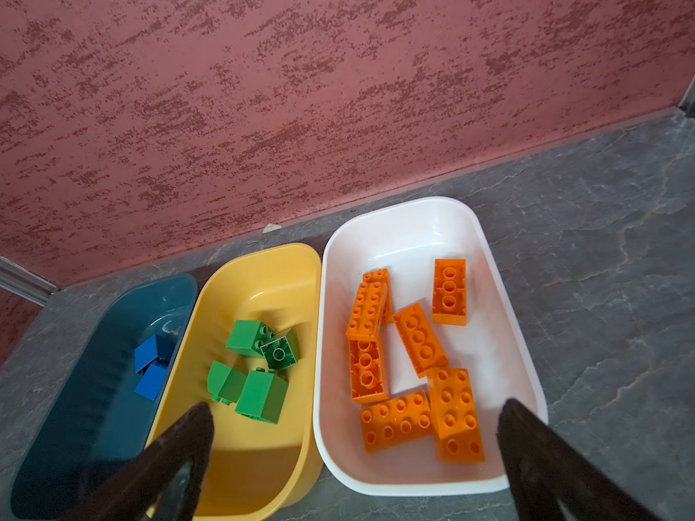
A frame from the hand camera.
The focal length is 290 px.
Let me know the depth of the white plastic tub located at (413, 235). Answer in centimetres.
Around 35.0 cm.

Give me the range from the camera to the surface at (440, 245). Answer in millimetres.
Around 348 mm.

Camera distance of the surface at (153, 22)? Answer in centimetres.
Around 30.8 cm.

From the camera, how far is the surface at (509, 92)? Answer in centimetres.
Around 36.3 cm.

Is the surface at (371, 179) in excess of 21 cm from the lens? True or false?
True.

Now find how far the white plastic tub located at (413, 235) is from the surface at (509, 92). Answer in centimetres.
Around 21.3 cm.

